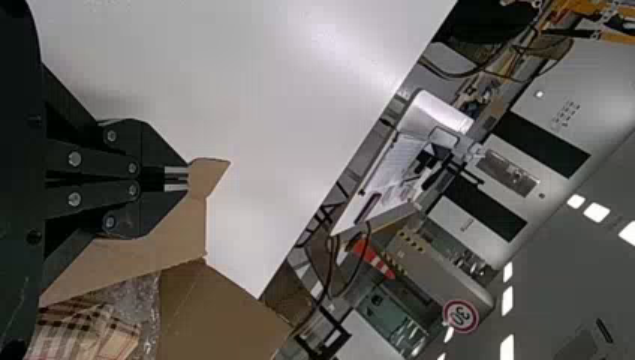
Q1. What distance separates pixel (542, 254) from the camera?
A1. Roughly 6.81 m

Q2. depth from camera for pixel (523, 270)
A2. Roughly 7.11 m

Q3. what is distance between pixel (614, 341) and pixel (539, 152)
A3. Roughly 6.66 m

